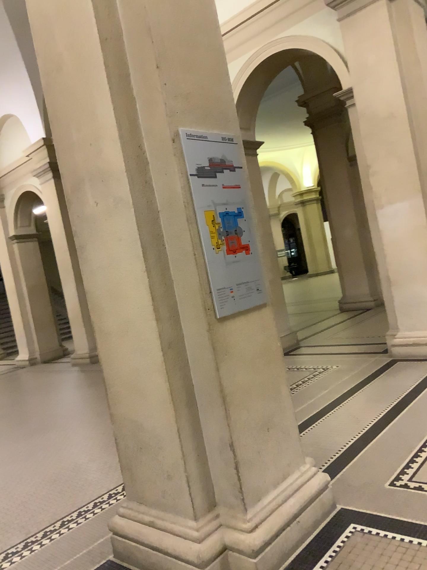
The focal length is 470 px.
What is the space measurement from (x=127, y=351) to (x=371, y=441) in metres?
1.96

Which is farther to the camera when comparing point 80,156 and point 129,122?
point 80,156

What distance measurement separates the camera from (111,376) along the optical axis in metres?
2.51

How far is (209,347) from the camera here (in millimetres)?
2221

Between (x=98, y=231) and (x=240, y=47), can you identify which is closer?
(x=98, y=231)

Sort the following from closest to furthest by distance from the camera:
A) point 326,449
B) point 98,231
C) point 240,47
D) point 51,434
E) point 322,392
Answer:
1. point 98,231
2. point 240,47
3. point 326,449
4. point 322,392
5. point 51,434

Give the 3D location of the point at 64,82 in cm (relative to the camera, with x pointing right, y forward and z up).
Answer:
(-75, 240, 99)

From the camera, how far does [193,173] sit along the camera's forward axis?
2.27 metres

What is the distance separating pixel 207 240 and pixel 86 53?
1067mm

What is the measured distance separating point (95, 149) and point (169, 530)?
1873mm

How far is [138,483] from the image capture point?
2506mm

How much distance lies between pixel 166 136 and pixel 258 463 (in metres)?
1.61

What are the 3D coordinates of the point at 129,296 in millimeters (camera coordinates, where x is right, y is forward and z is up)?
(-408, 2320, -85)

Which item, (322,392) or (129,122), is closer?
(129,122)

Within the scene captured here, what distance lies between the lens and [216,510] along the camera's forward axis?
2271 millimetres

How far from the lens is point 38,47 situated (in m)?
2.53

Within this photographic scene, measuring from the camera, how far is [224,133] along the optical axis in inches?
97.0

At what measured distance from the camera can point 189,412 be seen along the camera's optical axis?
7.45ft

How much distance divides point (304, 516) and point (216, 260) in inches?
53.5

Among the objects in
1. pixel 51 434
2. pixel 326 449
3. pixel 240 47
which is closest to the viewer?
pixel 240 47

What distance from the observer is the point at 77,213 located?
2.51 metres

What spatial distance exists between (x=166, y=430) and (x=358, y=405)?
234cm

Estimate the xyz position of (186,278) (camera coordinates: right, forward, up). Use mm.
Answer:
(-123, 2279, 2)
